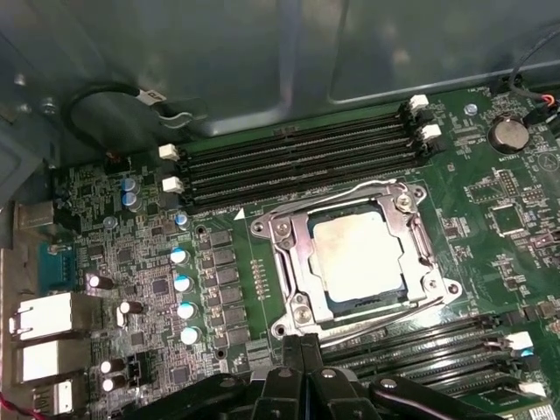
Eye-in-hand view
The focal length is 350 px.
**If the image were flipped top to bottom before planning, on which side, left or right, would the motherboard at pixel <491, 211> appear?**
right

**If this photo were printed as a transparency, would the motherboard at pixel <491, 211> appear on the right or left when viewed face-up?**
right

